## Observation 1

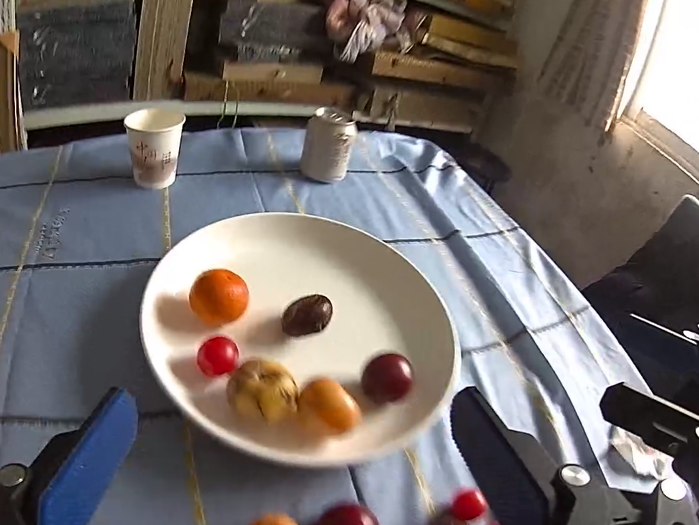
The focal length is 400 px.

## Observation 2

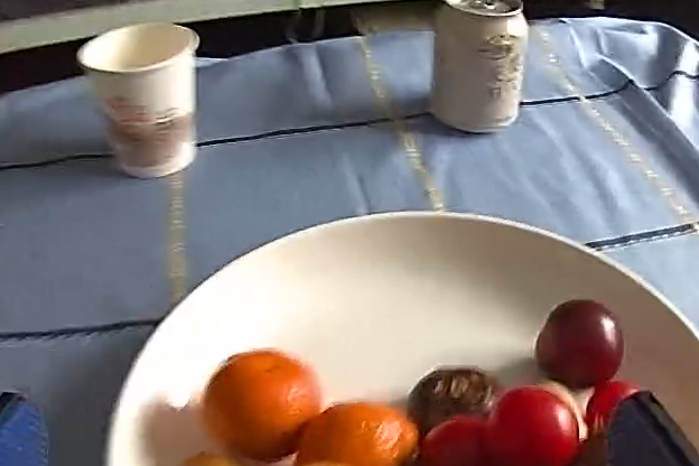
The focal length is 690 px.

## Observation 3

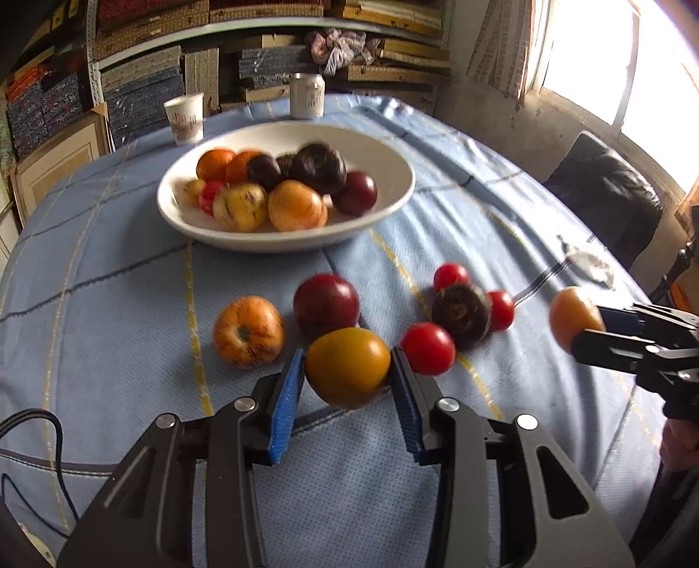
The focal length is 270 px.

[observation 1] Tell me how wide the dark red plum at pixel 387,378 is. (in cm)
3.8

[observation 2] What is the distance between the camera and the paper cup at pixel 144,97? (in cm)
39.1

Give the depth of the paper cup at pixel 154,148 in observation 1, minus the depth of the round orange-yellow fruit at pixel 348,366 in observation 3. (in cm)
31.4

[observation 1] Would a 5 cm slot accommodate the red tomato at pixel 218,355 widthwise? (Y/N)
Y.

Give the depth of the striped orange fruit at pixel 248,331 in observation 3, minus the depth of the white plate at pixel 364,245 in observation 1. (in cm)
-26.4

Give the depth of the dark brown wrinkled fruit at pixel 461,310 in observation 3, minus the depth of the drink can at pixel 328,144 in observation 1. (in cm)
-33.4

